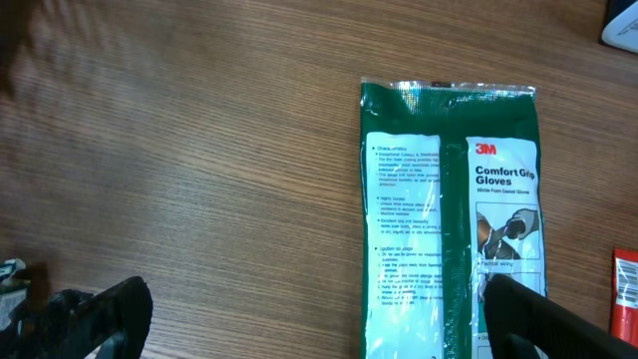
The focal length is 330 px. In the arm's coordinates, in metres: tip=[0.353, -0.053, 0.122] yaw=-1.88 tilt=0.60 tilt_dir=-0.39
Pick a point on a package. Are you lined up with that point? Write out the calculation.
Package: pixel (451, 149)
Where the gripper would land if lowered straight down: (307, 255)
Offset right in the picture: about 0.101 m
Offset up in the picture: about 0.076 m
Picture right, in the arm's axes = (cos(yaw), sin(yaw)) = (cos(-1.88), sin(-1.88)) = (-0.304, -0.953)
Picture up, in the arm's axes = (-sin(yaw), cos(yaw)) = (0.953, -0.304)
Move = offset right * picture right + offset up * picture up = 0.101 * (-0.304, -0.953) + 0.076 * (0.953, -0.304) = (0.042, -0.119) m
New position = tip + move = (0.353, -0.053) + (0.042, -0.119) = (0.395, -0.172) m
Distance to move = sqrt(0.042^2 + (-0.119)^2) = 0.126 m
Lined up (within 0.02 m)? 0.126 >= 0.02, so no
